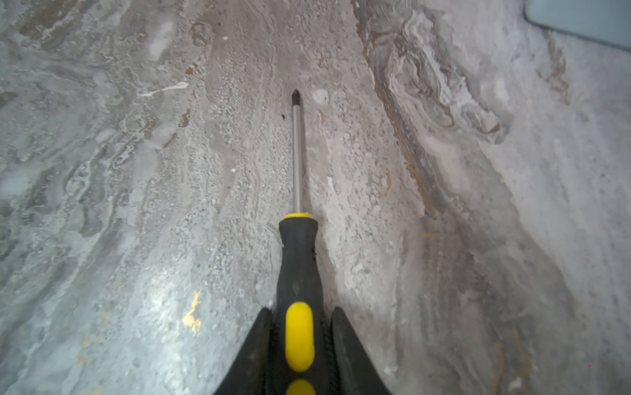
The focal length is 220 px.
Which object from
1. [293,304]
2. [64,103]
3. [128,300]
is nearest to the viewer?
[293,304]

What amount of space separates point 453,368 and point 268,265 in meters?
0.090

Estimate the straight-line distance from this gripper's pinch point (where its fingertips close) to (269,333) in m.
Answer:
0.023

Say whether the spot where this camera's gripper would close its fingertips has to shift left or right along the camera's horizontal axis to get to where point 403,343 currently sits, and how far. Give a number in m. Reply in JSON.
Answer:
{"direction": "right", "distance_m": 0.042}

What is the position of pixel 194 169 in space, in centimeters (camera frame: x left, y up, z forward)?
(6.0, 1.3, 12.0)

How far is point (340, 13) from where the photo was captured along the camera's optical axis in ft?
0.514

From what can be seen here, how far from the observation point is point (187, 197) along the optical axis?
0.115m

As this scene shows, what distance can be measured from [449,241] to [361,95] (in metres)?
0.091

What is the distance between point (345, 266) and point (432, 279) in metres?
0.042

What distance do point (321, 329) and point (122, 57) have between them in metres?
0.190

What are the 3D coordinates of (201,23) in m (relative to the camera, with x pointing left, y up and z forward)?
(0.072, 0.111, 0.153)

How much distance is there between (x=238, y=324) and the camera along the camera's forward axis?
9.7 cm

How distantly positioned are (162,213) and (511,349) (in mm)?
173

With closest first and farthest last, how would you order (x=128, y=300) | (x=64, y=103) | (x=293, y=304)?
(x=293, y=304) → (x=128, y=300) → (x=64, y=103)

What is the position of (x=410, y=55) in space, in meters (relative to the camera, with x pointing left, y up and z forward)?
(-0.069, 0.086, 0.146)

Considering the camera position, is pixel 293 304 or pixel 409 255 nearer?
pixel 293 304

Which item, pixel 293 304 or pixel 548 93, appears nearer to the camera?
pixel 293 304

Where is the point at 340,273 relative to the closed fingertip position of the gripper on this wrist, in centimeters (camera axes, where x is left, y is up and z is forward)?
(-1.6, 1.7, 0.9)

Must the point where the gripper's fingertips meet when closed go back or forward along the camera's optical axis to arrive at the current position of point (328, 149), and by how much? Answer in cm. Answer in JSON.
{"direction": "forward", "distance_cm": 2.9}

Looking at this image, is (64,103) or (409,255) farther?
(64,103)

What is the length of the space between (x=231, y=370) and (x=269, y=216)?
0.062 m

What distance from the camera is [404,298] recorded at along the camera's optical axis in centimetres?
10.2

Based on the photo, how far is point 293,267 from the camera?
8.7 centimetres

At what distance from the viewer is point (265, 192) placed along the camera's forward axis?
0.116m

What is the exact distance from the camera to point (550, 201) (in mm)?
117

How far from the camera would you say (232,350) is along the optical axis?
94 mm

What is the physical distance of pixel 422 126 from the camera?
129mm
